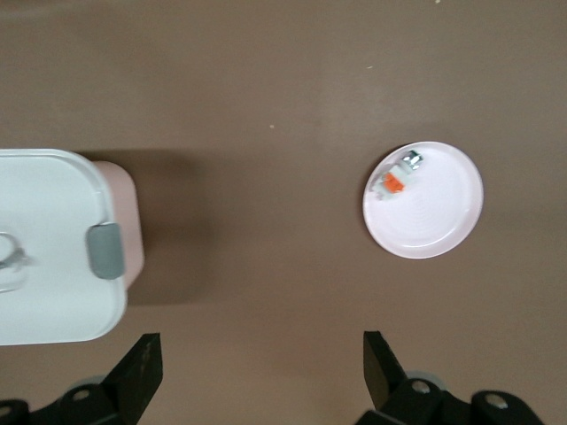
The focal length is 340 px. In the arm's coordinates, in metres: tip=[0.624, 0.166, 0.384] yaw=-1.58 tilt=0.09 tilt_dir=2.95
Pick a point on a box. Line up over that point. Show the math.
Box: at (53, 257)
Where the gripper would land: (280, 201)
Offset right in the picture: about -0.263 m
Offset up in the picture: about -0.036 m
Picture right, in the arm's axes = (cos(yaw), sin(yaw)) = (cos(-1.58), sin(-1.58)) = (-0.009, -1.000)
Picture up, in the arm's axes = (-sin(yaw), cos(yaw)) = (1.000, -0.009)
Move = offset right * picture right + offset up * picture up = -0.263 * (-0.009, -1.000) + (-0.036) * (1.000, -0.009) = (-0.034, 0.263) m
New position = tip + move = (0.624, 0.166) + (-0.034, 0.263) = (0.590, 0.429) m
Length of the move = sqrt((-0.034)^2 + 0.263^2) = 0.265 m
Lined up already (within 0.02 m)? 0.265 >= 0.02, so no
